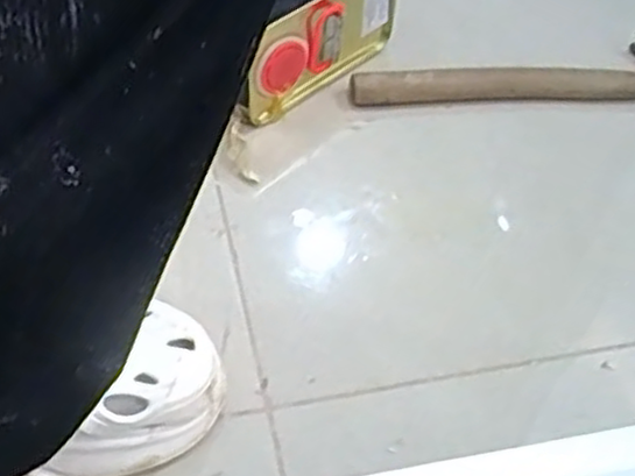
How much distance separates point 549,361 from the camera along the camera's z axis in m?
0.527

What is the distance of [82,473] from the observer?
45.0 centimetres

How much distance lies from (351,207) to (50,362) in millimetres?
313

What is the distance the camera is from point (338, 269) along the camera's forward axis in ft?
1.862

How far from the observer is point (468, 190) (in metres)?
0.597

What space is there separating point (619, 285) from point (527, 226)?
0.235ft

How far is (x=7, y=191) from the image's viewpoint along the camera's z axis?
24.0 centimetres

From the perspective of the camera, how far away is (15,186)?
0.796 feet

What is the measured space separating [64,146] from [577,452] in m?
0.245

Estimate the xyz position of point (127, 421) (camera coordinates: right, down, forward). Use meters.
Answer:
(-0.101, 0.098, 0.441)

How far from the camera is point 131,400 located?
0.443 m

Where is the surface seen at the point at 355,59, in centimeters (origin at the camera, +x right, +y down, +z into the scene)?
(3.3, -15.2, 71.4)

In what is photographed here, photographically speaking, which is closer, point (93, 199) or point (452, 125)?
point (93, 199)

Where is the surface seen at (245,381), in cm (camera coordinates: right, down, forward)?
(-4.4, 8.7, 50.5)

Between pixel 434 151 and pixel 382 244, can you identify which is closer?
pixel 382 244

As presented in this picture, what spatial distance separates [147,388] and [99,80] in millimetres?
262

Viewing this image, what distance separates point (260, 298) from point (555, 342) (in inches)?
7.54

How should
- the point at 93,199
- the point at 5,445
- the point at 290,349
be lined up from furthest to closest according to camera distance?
1. the point at 290,349
2. the point at 5,445
3. the point at 93,199

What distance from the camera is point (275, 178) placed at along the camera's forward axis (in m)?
0.622

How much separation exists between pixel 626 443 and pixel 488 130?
34.2 cm

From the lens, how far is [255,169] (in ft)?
2.053

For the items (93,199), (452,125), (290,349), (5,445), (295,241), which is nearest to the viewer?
(93,199)

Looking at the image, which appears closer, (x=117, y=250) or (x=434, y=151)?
(x=117, y=250)
